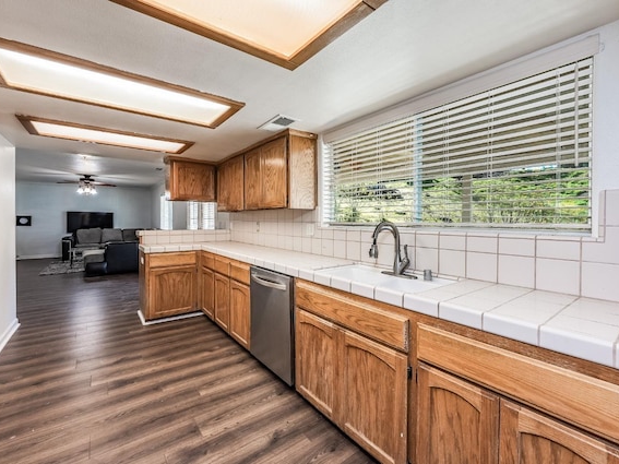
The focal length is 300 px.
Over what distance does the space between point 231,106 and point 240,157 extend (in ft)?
4.75

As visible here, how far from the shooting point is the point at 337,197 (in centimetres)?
272

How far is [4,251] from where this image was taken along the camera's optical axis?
293 cm

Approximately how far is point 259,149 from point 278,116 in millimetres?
871

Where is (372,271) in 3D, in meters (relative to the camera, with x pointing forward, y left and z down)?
(2.16, -0.45, 0.28)

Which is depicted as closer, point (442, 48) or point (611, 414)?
point (611, 414)

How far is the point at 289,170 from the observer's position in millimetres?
2718

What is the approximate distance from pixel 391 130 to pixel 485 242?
1050mm

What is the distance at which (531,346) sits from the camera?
3.17 ft

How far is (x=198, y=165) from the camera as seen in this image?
417cm

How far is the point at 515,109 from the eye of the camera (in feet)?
5.09

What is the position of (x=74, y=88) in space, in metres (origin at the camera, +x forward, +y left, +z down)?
(1.93, 1.51, -0.92)

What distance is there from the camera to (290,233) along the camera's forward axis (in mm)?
3199

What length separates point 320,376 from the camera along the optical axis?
5.96 ft

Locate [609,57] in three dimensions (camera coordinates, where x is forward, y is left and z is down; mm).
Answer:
(1269, -1267, -737)

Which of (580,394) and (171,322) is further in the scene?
(171,322)

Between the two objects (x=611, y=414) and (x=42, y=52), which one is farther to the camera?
(x=42, y=52)

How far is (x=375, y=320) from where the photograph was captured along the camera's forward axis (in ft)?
4.78

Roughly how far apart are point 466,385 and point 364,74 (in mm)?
1591

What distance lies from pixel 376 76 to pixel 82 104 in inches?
78.8

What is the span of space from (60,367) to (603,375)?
129 inches

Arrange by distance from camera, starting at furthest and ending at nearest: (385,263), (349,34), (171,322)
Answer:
1. (171,322)
2. (385,263)
3. (349,34)

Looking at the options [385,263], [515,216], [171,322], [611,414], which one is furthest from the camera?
[171,322]
